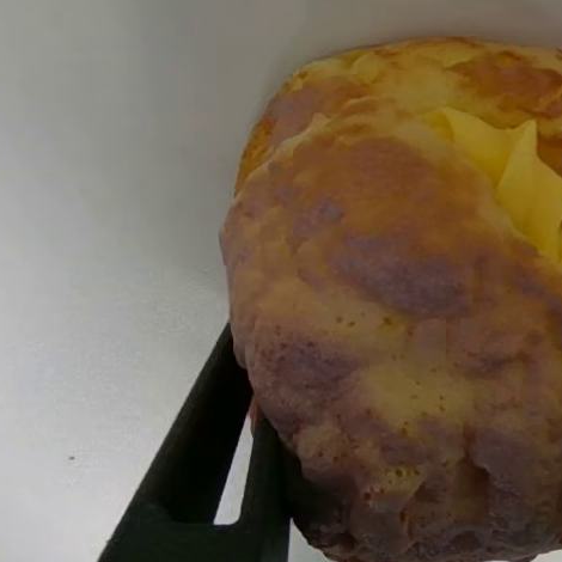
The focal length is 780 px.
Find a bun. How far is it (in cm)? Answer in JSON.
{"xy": [462, 255], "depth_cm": 8.7}
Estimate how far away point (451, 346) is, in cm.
9.0
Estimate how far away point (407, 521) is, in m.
0.099
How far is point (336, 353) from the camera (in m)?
0.091
